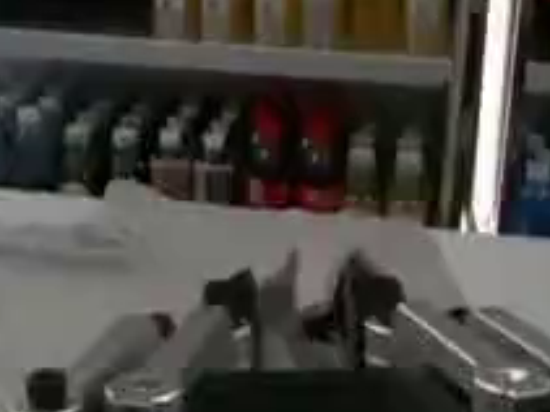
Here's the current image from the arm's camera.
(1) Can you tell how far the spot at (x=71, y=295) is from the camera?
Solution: 0.41 metres.
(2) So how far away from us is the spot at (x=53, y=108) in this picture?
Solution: 1.37 metres.
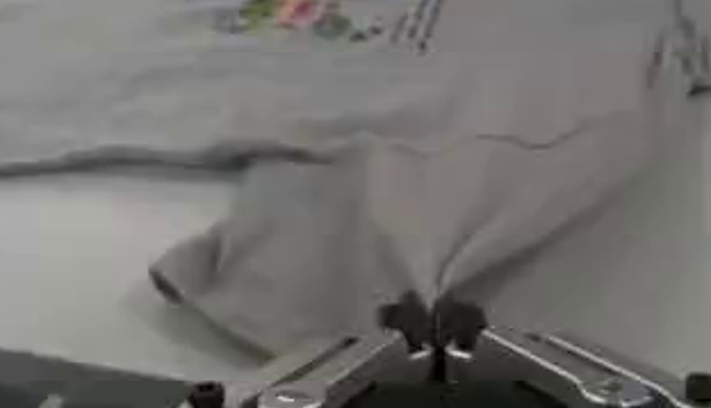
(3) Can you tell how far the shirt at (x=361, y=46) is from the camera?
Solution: 0.45 metres.
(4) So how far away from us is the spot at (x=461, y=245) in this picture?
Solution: 0.28 metres.
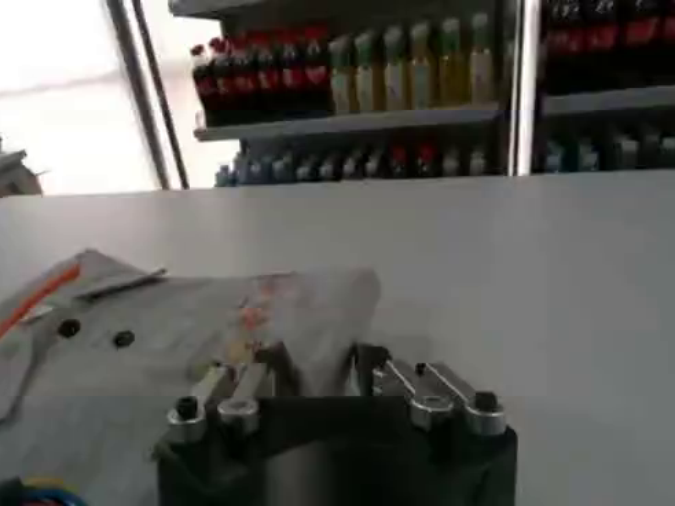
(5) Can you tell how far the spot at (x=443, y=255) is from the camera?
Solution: 0.37 metres.
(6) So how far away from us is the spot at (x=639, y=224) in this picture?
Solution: 0.38 metres.
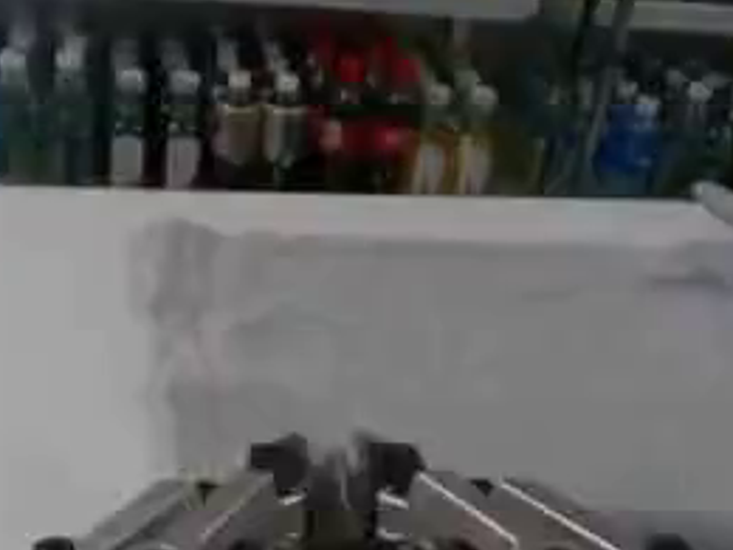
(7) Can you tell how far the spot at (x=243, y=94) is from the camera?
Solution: 1.24 metres.
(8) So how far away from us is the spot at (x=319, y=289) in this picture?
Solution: 0.43 metres.
